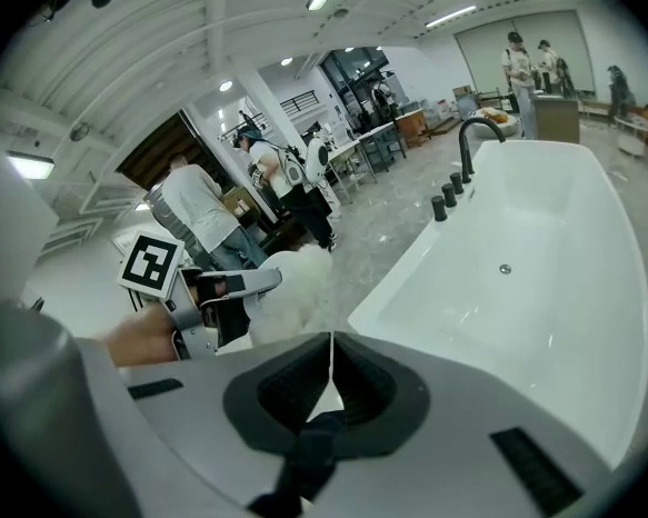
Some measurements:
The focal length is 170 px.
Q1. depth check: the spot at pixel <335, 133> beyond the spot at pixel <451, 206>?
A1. Yes

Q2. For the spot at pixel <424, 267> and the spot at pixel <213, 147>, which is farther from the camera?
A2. The spot at pixel <213, 147>

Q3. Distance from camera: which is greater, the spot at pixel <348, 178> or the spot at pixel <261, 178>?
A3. The spot at pixel <348, 178>

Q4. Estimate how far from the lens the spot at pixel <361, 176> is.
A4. 2.61 metres

